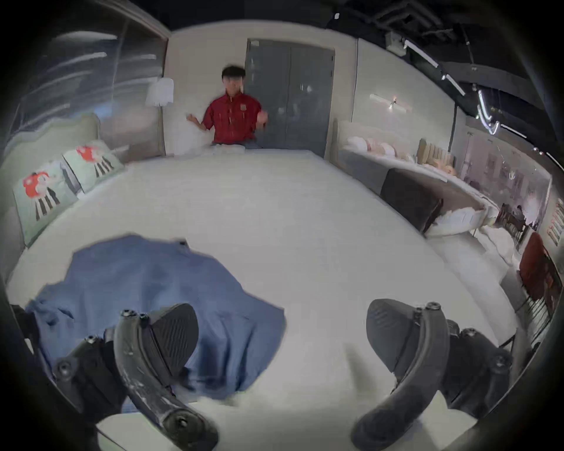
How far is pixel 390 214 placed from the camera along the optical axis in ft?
1.43

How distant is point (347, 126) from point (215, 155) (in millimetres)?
2350

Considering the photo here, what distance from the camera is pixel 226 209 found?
38.2 cm

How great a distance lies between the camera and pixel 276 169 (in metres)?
0.71

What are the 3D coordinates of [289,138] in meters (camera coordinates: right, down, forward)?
(0.128, -1.446, 2.534)

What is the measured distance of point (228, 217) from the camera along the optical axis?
1.164ft

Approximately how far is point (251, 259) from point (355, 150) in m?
2.46

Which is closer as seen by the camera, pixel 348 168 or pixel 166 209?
pixel 166 209

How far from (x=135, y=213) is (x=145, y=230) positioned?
0.397 ft

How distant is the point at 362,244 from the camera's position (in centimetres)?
30.9

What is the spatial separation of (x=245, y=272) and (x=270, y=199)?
0.832 feet

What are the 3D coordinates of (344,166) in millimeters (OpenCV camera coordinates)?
(950, -897, 2321)

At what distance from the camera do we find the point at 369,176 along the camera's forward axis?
5.721 feet

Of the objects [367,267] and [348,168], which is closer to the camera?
[367,267]

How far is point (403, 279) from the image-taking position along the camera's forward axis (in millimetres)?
232

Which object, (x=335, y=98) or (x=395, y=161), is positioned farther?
(x=335, y=98)

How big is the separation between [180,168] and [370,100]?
3279 millimetres

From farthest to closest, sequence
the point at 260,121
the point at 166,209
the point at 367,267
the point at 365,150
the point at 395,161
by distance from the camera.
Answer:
the point at 365,150 > the point at 395,161 > the point at 260,121 > the point at 166,209 > the point at 367,267

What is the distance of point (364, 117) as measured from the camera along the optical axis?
2.38m

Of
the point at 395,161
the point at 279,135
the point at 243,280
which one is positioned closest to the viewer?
the point at 243,280

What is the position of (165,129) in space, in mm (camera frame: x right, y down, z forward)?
(-1884, -1572, 1982)

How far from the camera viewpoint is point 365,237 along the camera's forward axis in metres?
0.33

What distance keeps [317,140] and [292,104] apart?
0.77m
